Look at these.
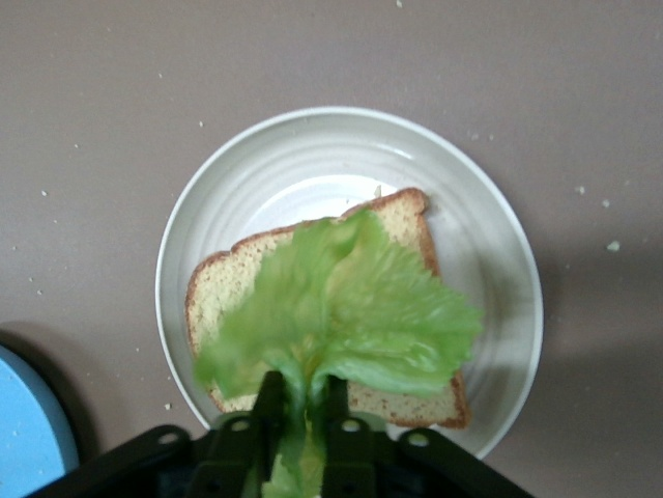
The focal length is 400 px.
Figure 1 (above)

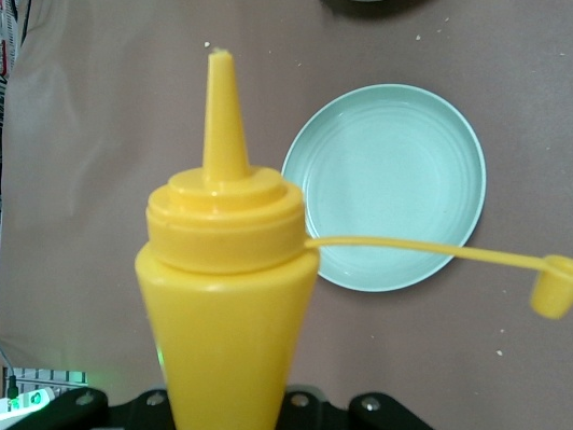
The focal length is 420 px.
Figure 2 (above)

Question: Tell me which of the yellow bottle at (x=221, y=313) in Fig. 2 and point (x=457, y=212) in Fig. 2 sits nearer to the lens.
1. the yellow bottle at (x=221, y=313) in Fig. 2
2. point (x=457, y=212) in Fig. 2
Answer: 1. the yellow bottle at (x=221, y=313) in Fig. 2

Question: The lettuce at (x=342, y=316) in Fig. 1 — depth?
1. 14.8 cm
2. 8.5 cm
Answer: 1. 14.8 cm

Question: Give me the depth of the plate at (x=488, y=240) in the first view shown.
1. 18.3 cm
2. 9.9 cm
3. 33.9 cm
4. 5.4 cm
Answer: 1. 18.3 cm

